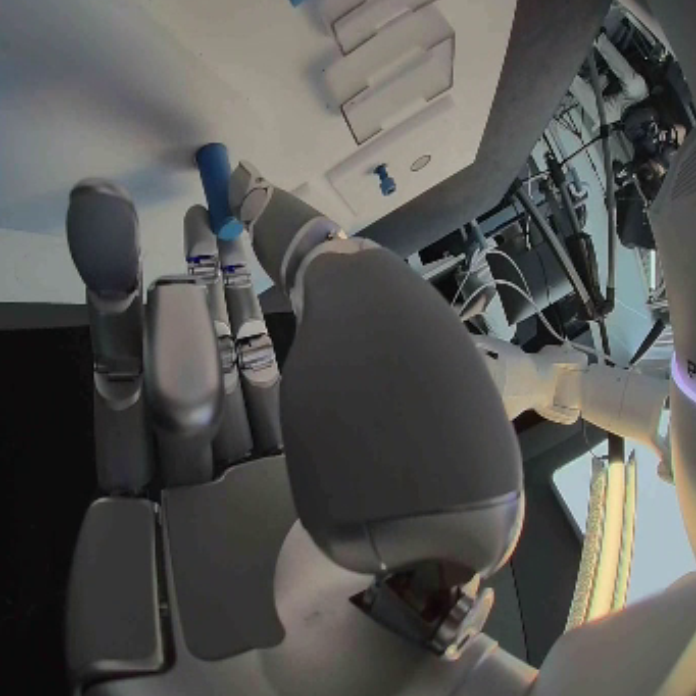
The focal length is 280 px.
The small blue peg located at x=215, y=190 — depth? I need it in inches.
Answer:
4.1
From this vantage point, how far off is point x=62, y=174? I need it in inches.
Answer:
2.8
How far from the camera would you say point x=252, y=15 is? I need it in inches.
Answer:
2.7
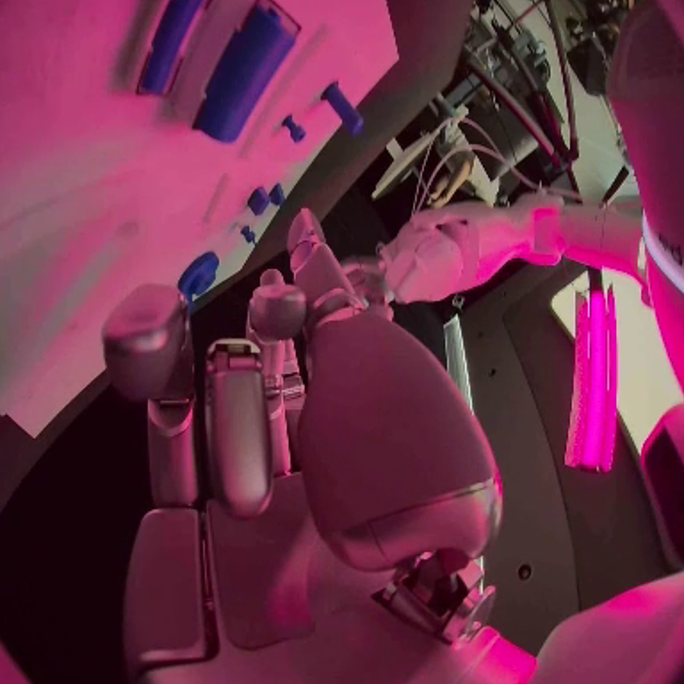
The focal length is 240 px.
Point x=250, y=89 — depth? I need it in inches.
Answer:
3.3
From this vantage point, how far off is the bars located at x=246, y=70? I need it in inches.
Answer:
3.0
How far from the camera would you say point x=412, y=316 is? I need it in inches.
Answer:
95.7
